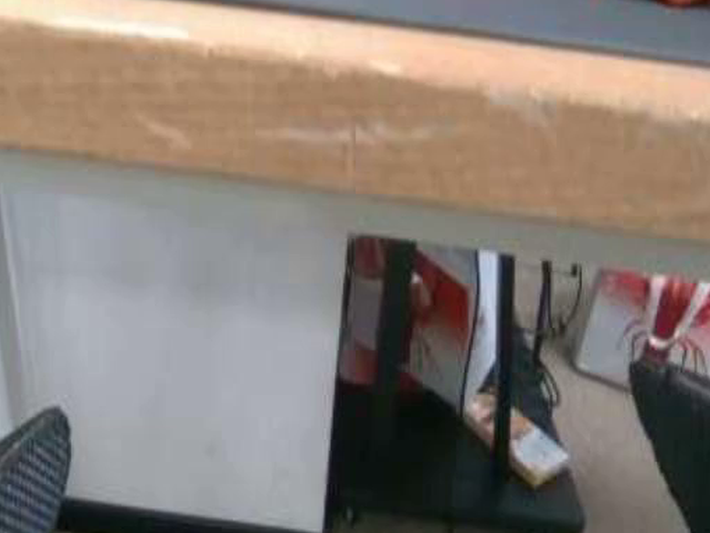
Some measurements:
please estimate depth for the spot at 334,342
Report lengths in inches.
Roughly 35.7 inches.
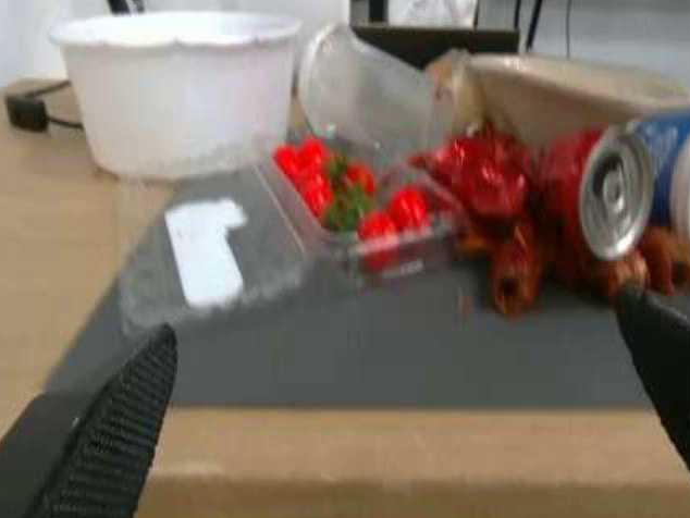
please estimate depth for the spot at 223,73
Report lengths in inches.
Roughly 16.4 inches.
